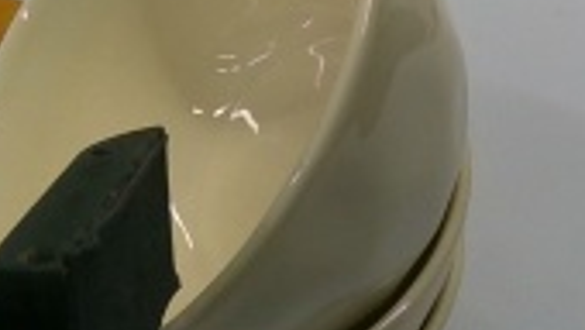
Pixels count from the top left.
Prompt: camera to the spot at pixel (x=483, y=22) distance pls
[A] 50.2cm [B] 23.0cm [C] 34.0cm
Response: [C]

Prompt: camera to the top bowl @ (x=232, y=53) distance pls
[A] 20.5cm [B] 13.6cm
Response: [A]

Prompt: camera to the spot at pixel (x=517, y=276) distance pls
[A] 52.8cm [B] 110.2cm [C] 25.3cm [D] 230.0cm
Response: [C]

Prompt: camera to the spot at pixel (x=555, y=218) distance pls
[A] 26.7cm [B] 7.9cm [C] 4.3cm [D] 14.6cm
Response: [A]

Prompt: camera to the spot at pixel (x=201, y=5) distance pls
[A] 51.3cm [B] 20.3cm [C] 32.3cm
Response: [B]

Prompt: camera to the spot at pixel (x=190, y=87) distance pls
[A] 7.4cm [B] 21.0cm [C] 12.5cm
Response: [B]

